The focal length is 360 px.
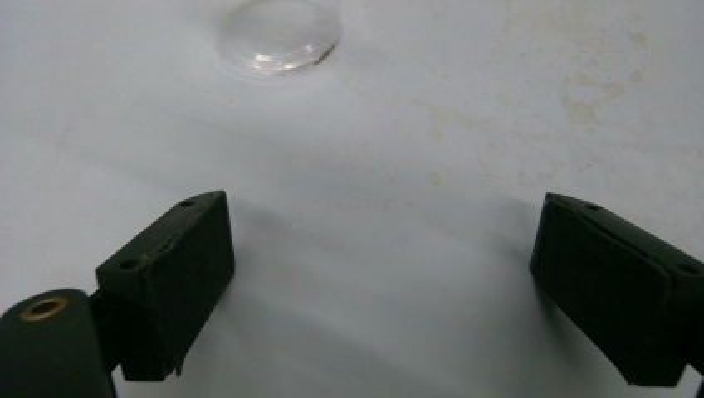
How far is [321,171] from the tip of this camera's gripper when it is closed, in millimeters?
24

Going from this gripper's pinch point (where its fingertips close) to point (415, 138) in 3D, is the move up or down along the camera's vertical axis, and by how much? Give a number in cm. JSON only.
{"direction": "up", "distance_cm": 2.6}

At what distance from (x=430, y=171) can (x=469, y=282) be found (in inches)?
1.41

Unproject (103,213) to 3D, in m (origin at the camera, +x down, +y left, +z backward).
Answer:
(0.004, 0.074, -0.107)

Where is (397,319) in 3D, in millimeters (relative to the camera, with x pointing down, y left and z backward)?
(31, -12, -94)

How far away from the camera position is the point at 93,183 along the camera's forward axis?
0.111 m

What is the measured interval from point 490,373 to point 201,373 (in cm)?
7.1

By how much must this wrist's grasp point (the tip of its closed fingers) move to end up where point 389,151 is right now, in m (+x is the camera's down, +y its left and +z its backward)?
(-0.022, -0.003, -0.005)

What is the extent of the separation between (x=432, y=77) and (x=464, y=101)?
0.61 inches

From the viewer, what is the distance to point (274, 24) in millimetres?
143

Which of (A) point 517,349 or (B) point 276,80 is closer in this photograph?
(A) point 517,349

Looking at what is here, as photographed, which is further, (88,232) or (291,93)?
(291,93)

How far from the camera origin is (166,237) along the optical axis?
2.46 inches

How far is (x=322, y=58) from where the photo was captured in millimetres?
136

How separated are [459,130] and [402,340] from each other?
0.230ft

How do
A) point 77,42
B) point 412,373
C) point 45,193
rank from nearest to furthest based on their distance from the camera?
point 412,373 < point 45,193 < point 77,42

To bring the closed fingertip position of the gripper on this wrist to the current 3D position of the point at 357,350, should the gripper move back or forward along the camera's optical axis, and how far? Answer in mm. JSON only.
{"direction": "back", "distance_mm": 22}

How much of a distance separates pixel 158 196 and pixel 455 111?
0.329ft

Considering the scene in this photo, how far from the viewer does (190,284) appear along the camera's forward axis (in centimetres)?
6.6

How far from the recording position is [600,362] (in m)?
0.089

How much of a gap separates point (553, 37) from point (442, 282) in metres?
0.112

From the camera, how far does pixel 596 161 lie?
0.381 feet

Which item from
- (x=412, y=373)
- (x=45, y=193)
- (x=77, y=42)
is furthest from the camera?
(x=77, y=42)

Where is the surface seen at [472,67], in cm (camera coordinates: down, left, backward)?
(-4.9, -4.5, -13.4)

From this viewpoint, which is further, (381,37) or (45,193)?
(381,37)

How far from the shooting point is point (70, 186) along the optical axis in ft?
0.363

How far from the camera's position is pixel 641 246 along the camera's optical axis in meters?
0.063
